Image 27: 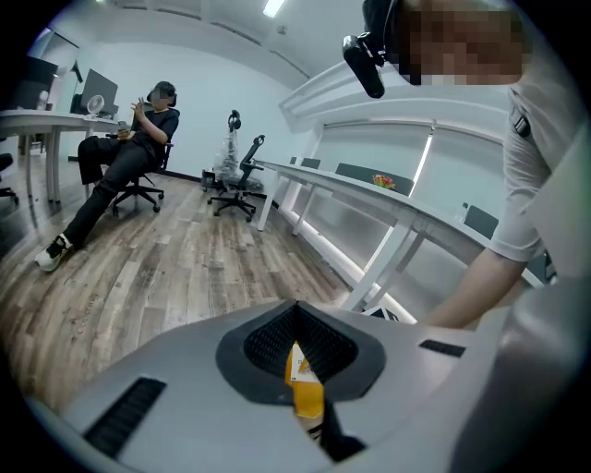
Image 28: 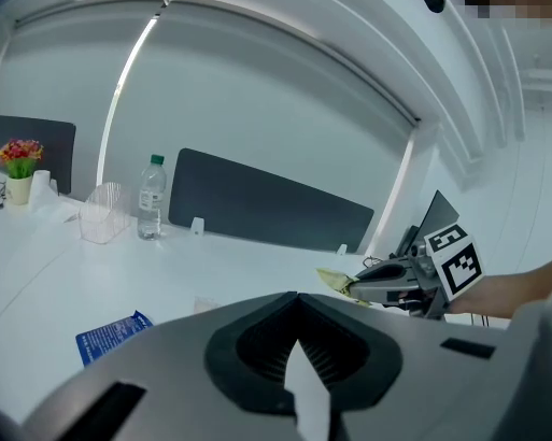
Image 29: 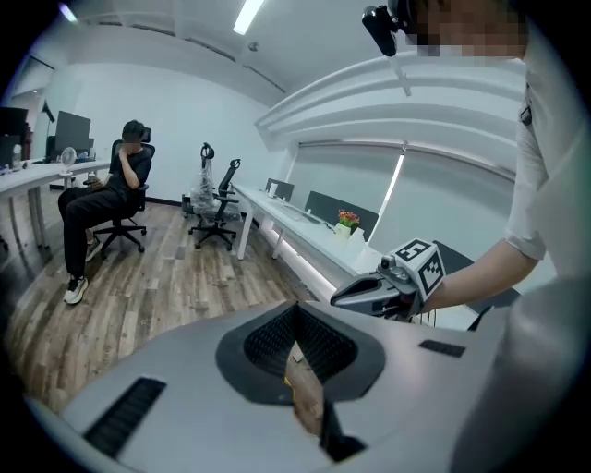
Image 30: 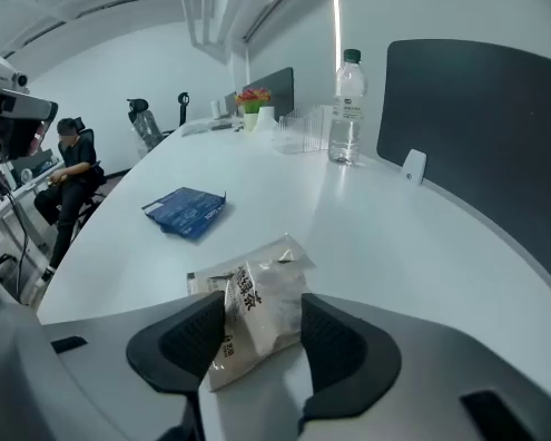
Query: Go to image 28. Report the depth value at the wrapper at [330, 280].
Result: ~0.8 ft
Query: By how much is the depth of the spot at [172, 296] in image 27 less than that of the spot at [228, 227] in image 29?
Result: 5.8 ft
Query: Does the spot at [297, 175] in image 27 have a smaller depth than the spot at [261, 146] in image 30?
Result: Nope
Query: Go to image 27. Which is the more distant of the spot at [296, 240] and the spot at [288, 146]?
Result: The spot at [288, 146]
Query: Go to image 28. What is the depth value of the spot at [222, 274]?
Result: ~1.2 ft
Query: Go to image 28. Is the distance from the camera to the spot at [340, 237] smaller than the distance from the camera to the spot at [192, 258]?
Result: Nope
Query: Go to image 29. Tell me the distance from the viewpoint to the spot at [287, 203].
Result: ~5.6 ft
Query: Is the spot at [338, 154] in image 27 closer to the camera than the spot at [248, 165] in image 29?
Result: Yep
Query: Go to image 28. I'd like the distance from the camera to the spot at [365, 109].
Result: ~2.5 ft
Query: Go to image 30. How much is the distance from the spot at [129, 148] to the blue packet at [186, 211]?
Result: ~11.4 ft
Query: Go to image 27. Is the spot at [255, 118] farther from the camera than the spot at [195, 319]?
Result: Yep
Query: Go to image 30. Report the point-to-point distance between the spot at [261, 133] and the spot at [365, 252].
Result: ~2.0 ft
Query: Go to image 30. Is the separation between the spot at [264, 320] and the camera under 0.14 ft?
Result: Nope
